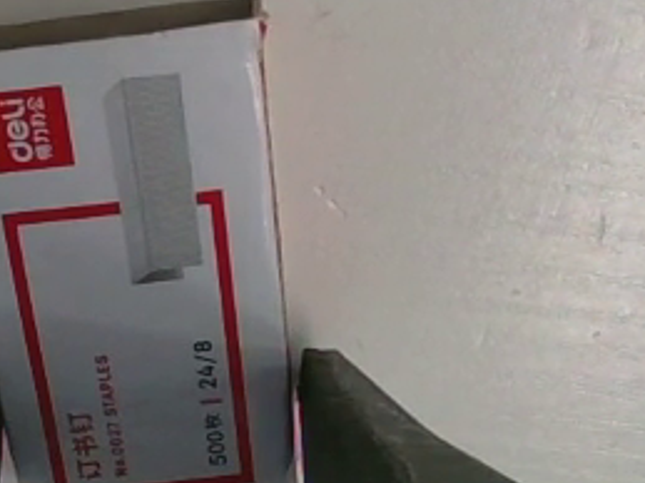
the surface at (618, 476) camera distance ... 172 mm
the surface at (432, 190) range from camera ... 146 mm
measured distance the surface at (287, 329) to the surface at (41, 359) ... 36 mm
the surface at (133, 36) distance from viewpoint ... 120 mm
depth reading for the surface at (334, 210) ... 145 mm
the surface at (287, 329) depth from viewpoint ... 152 mm
